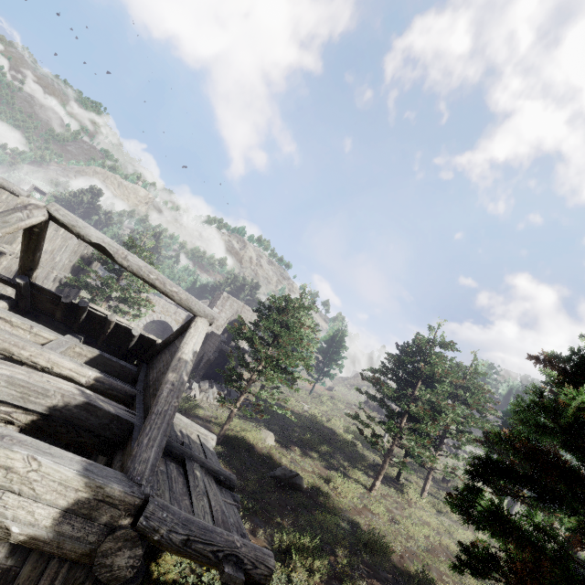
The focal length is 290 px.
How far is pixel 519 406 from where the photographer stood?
9.20ft

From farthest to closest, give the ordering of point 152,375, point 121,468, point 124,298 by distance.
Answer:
point 124,298 > point 152,375 > point 121,468

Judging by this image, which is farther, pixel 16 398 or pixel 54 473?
pixel 16 398

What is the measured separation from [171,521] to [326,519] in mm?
11773

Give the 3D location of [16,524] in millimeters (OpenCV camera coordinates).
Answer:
(-3069, 2581, 3258)

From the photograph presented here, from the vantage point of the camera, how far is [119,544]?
3625 millimetres

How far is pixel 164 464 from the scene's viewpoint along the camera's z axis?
5500 mm

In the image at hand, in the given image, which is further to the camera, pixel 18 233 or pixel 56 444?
pixel 18 233

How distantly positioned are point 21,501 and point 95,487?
71 centimetres

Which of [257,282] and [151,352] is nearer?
[151,352]

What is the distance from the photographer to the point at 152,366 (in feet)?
31.7

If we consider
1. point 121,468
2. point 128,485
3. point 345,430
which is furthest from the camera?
point 345,430

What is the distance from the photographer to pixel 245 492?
12.8 metres

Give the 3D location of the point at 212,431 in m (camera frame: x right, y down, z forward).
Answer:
(-4.58, 7.98, 16.75)

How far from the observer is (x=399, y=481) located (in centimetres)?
2262

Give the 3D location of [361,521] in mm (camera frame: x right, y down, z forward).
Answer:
(3476, 11534, 14734)

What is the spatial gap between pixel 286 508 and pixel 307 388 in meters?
37.4

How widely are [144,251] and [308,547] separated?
20.1 meters

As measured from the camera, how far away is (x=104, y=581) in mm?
3527

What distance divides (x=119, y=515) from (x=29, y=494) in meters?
1.03

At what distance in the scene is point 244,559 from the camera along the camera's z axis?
4.41m

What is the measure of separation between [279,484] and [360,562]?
4.57 meters

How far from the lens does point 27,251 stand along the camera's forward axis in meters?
8.15
